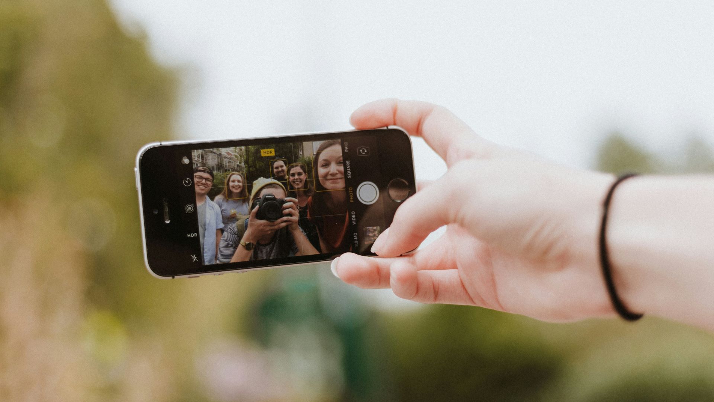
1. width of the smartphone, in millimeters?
64 mm
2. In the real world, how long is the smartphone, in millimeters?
138 mm
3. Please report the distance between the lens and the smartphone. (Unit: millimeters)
243 mm
